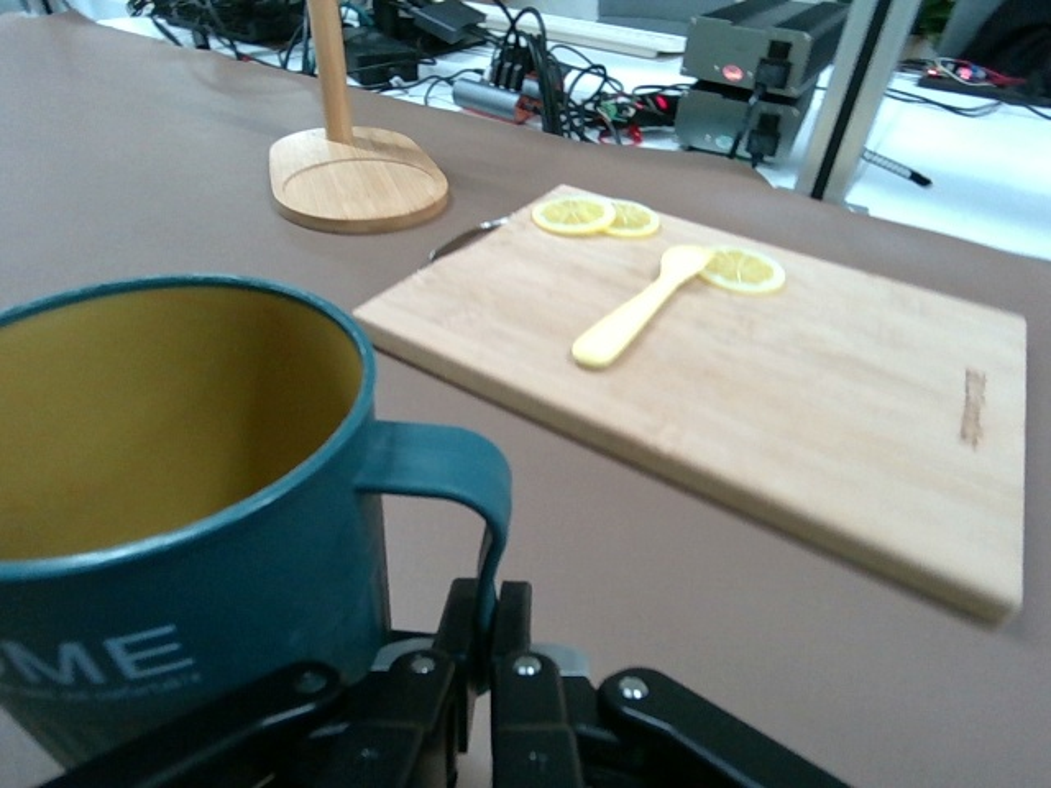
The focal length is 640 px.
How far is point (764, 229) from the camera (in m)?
0.472
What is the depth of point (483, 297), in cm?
37.0
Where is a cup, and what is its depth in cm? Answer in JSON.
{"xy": [199, 458], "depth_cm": 15.3}
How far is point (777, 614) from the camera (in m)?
0.238
